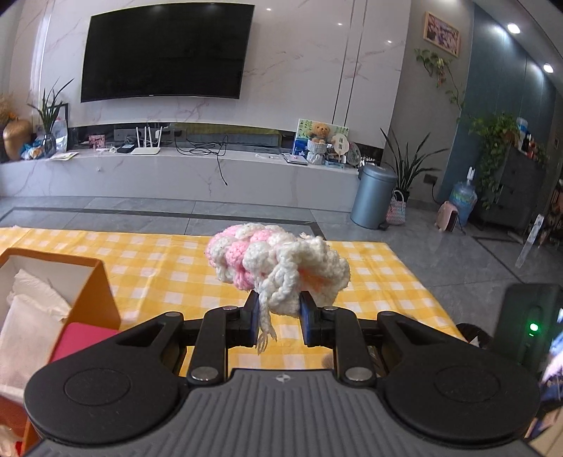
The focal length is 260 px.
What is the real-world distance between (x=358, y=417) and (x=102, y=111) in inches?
84.94

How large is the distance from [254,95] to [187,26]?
0.695 metres

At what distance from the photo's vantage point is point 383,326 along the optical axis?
9.0 centimetres

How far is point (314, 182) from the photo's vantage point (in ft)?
5.687

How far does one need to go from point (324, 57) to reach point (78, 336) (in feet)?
6.458

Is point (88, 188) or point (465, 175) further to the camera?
point (465, 175)

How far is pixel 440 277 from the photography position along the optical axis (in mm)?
1333

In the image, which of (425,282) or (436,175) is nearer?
(425,282)

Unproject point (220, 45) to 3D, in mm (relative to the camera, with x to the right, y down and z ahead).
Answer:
(-389, -1198, 1317)

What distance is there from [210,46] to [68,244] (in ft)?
4.875

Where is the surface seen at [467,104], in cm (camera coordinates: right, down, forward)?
(172.8, -122.2, 178.4)

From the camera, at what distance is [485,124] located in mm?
1813

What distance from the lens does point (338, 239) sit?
60.24 inches

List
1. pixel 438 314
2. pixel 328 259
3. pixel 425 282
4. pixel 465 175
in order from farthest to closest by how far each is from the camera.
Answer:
pixel 465 175, pixel 425 282, pixel 438 314, pixel 328 259

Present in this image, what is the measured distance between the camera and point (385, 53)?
5.051 ft

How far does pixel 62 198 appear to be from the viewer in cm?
143.2

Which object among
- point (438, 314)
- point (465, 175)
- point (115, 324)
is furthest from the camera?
point (465, 175)

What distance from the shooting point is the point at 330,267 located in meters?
0.152

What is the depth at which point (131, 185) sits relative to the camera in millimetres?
1532

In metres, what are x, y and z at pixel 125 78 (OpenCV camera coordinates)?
(-1.044, -1.050, 1.294)

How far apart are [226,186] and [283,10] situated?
4.327 ft

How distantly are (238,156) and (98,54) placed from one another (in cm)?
131.6

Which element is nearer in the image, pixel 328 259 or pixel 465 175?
pixel 328 259
